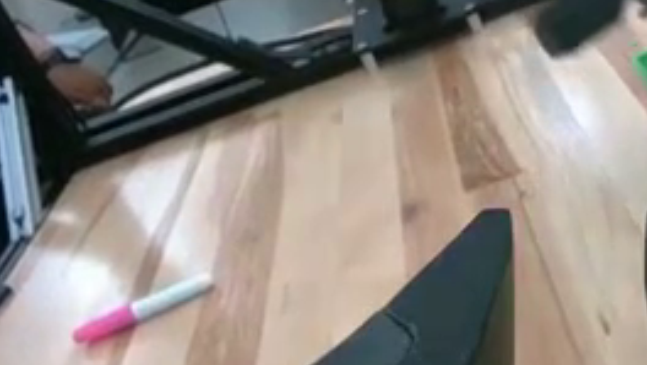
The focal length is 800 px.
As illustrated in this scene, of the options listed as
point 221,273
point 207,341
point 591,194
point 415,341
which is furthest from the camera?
point 221,273

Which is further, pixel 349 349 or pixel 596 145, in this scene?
pixel 596 145

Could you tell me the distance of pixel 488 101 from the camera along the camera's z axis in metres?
0.601

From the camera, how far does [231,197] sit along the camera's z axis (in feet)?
2.114

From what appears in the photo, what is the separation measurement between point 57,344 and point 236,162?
200 mm

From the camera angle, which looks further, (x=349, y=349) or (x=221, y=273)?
(x=221, y=273)

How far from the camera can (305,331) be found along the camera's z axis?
18.15 inches

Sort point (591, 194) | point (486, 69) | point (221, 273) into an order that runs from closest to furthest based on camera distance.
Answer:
point (591, 194)
point (221, 273)
point (486, 69)

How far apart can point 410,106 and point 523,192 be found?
19.0 cm

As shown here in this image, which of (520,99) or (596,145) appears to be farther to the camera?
(520,99)

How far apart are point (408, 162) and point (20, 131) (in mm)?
384

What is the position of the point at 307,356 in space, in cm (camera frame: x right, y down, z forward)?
(-0.5, 9.1, 44.2)

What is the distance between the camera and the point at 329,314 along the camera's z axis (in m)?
0.464

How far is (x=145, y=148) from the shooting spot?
2.662 feet

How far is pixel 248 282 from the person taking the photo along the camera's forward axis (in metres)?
0.528

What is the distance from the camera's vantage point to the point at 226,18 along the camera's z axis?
1.174 metres

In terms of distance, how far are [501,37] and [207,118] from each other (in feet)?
0.972

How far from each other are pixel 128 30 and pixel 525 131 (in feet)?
1.335

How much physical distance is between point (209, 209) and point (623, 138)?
318 mm

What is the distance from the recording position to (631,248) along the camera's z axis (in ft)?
1.300

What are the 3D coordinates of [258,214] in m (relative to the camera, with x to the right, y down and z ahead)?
(-0.043, 0.022, 0.603)

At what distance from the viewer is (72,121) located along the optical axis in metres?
0.828

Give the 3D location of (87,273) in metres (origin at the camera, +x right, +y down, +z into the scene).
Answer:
(-0.164, 0.063, 0.632)
